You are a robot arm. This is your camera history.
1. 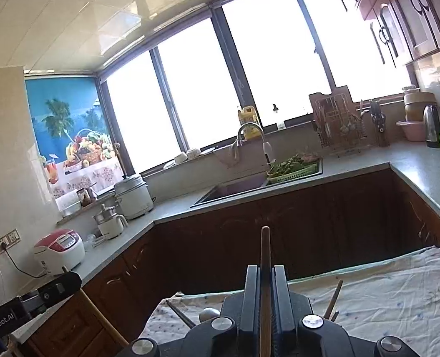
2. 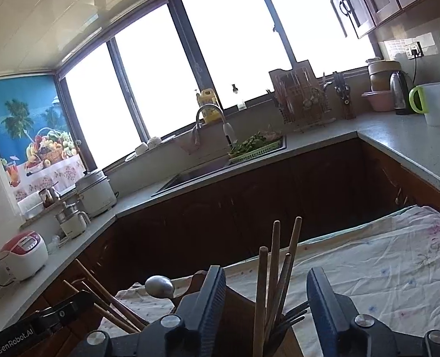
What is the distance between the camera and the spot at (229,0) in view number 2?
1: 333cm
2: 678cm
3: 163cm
3
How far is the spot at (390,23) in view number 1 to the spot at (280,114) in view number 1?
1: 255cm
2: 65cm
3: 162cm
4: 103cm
4
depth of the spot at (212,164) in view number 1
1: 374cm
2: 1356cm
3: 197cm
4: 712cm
3
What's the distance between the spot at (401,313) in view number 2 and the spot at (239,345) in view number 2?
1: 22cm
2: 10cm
1
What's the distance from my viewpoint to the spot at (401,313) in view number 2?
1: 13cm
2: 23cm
2
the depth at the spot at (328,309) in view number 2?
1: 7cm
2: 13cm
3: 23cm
1
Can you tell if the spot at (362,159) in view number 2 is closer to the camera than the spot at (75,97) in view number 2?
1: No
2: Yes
2
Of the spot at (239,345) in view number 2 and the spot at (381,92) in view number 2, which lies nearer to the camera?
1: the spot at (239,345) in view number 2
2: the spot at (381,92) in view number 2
1
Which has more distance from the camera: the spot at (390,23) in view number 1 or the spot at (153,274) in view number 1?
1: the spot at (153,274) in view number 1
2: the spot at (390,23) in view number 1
1
